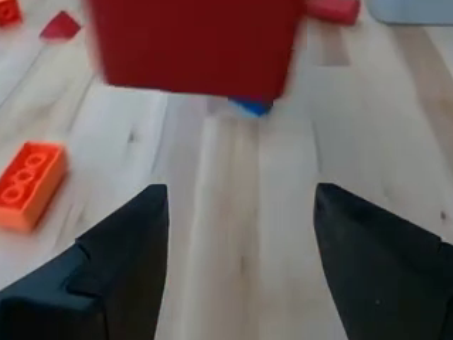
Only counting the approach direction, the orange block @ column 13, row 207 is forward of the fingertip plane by 16.5 cm.
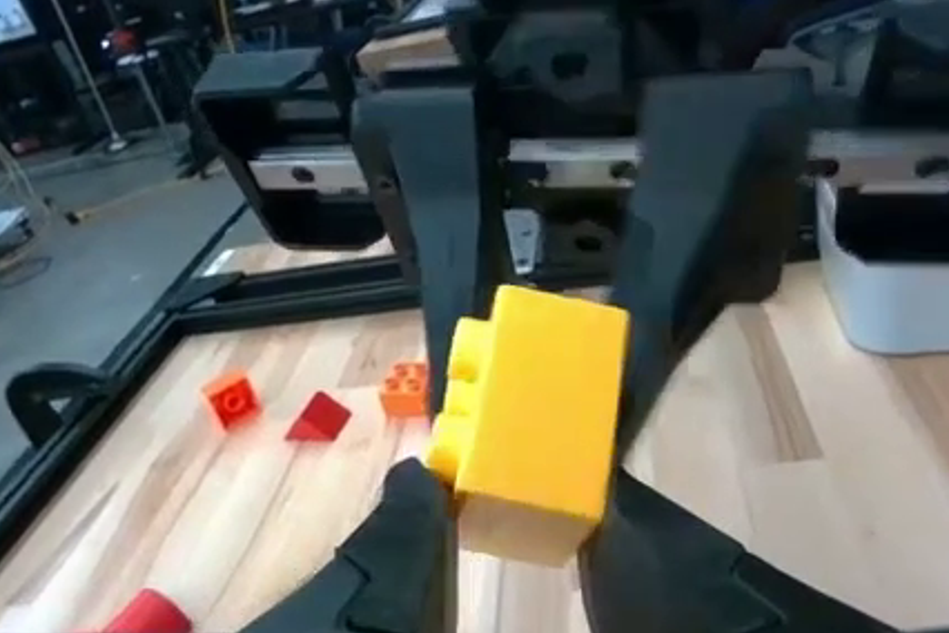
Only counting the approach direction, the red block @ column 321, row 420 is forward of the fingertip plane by 35.3 cm.
